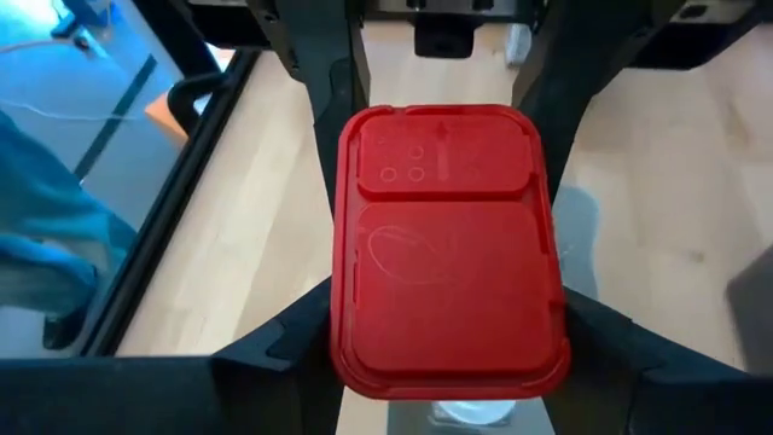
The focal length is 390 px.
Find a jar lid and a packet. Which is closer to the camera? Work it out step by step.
Jar lid: pixel (471, 417), depth ~ 27.7 cm
Packet: pixel (447, 242), depth ~ 7.9 cm
Comparison: 7.9 < 27.7
Answer: packet
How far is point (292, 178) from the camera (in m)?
0.408
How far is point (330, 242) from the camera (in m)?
0.367
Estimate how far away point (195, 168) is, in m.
0.420
